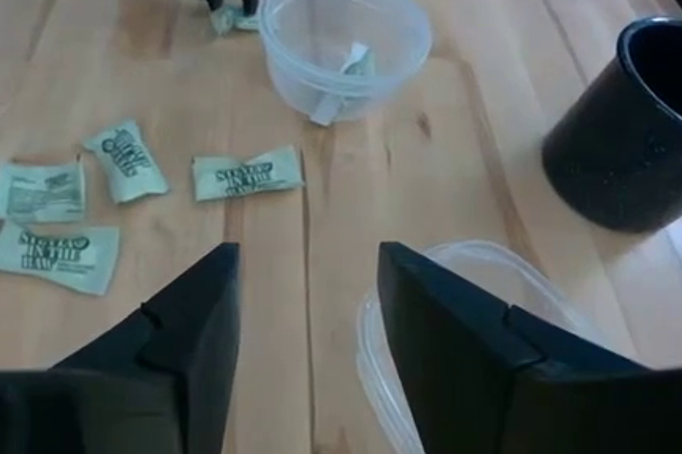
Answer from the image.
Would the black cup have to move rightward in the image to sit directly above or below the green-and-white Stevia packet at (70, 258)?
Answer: no
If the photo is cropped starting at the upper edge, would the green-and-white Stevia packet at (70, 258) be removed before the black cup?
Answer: no
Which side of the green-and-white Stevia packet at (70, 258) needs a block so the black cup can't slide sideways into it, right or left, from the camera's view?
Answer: right
